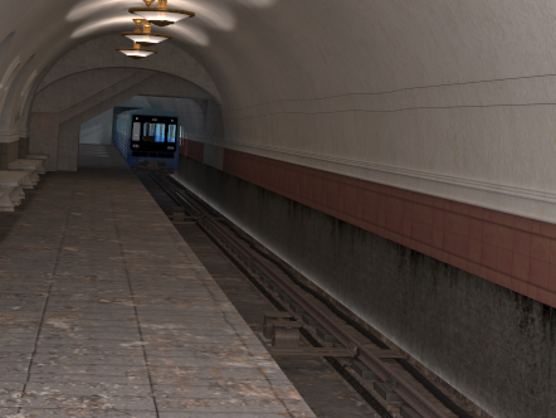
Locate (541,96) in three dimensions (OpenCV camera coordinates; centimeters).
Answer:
(219, -94, 929)

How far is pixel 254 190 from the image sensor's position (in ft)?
87.2

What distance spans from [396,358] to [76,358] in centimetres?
632

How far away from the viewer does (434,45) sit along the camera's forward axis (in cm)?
1148

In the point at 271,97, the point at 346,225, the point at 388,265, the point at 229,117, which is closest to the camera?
the point at 388,265

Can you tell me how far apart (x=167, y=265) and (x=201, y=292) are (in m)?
1.98

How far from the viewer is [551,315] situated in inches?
377

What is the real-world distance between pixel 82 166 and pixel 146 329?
2797 centimetres

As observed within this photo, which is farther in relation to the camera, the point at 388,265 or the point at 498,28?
the point at 388,265

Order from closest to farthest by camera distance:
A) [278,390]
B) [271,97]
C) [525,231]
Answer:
[278,390], [525,231], [271,97]

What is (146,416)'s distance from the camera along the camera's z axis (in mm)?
6266

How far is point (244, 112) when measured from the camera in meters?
27.4

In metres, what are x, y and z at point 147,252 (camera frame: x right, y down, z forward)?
(-1.61, 0.53, 13.86)

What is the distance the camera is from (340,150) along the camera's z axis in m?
17.2

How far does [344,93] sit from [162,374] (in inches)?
378

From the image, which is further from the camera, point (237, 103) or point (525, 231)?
point (237, 103)

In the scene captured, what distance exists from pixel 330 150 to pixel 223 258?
19.8 feet

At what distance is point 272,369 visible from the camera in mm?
7652

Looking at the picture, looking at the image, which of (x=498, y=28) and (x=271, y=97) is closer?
(x=498, y=28)

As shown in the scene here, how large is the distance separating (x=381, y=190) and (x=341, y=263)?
283cm

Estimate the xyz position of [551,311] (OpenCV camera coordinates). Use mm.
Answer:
(2298, 852, 9574)

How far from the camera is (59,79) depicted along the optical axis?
103 ft

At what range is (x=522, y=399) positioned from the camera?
33.3 ft
